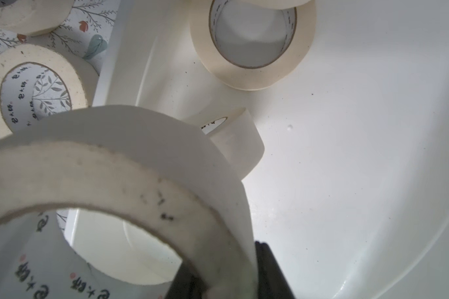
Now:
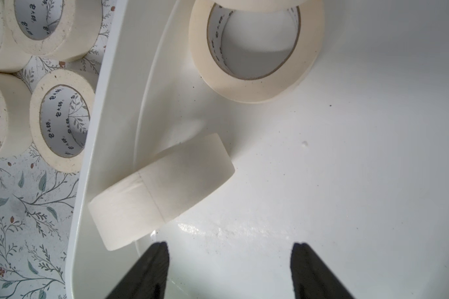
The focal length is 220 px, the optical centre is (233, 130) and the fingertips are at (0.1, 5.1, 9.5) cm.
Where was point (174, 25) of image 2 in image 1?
[172, 8]
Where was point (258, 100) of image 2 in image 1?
[257, 87]
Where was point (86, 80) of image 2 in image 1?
[66, 59]
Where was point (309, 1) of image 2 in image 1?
[308, 2]
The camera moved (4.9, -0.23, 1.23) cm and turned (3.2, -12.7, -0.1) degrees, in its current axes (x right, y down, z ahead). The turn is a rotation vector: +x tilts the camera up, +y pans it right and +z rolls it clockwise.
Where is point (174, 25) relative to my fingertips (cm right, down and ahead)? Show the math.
In image 1: (172, 8)
Lens distortion: small
With the camera's turn undone = (172, 8) rotated by (-3.2, 12.7, 0.1) degrees = (223, 27)
Parallax in x = 223 - 174 = 49 px
Pixels from centre = 223 - 233 = -10 px
Depth = (focal length * move right - pixels from centre * move ahead) / parallax = (220 * 4.9 - (-10) * 1.23) / 49 = (1078 - (-12.3)) / 49 = 1090.3 / 49 = 22.3 cm
Right of the camera ≈ -5.9 cm
Down from the camera ≈ -9.9 cm
Offset = (right, down, depth) - fingertips = (-5.9, -9.9, 22.3) - (0.1, 5.1, 9.5) = (-6.0, -15.0, 12.8) cm
Between the fingers? no
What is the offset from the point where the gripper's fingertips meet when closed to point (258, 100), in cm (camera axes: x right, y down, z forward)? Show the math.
In image 1: (257, 87)
Lens distortion: small
With the camera's turn undone = (257, 87) rotated by (-3.2, 12.7, 0.1) degrees = (308, 98)
Parallax in x = 308 - 258 = 50 px
Pixels from centre = 308 - 233 = 75 px
Depth = (focal length * move right - pixels from centre * move ahead) / parallax = (220 * 4.9 - 75 * 1.23) / 50 = (1078 - 92.25) / 50 = 985.75 / 50 = 19.7 cm
Right of the camera ≈ 2.2 cm
Down from the camera ≈ -2.5 cm
Offset = (right, down, depth) - fingertips = (2.2, -2.5, 19.7) - (0.1, 5.1, 9.5) = (2.1, -7.6, 10.2) cm
Between the fingers? no
